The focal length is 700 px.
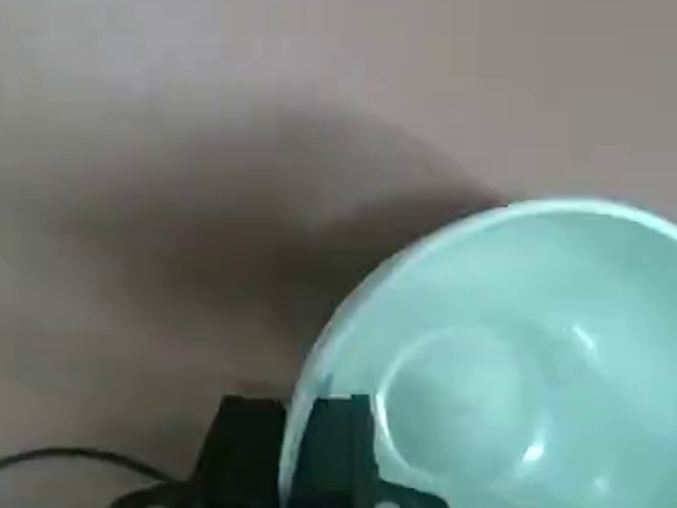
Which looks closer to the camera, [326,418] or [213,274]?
[326,418]

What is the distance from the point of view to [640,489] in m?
0.175

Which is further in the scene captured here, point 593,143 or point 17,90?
point 593,143

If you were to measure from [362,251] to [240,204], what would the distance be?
3.5 centimetres

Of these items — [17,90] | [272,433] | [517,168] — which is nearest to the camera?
[272,433]

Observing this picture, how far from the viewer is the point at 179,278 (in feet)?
0.603

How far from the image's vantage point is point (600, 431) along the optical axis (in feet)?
0.602

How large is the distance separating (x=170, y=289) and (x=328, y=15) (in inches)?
3.26

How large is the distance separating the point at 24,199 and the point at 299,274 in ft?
0.239

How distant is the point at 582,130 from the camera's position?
194 mm

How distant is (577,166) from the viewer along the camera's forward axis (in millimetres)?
196

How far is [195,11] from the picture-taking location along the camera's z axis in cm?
17.3

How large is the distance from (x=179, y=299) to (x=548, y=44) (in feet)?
0.400

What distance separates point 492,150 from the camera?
0.191m

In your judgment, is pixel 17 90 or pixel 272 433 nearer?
pixel 272 433

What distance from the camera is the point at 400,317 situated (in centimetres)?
17.8

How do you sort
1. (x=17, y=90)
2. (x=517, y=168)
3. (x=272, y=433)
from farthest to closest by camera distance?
(x=517, y=168) → (x=17, y=90) → (x=272, y=433)

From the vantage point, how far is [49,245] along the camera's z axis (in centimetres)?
17.7

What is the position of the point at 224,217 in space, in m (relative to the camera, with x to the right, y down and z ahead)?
(-0.030, -0.010, 0.183)

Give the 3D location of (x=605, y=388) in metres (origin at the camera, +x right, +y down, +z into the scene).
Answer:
(0.069, 0.034, 0.181)

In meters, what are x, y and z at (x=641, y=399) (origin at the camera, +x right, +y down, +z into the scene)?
(0.076, 0.036, 0.176)

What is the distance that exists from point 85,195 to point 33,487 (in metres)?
0.079

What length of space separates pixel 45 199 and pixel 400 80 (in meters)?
0.097
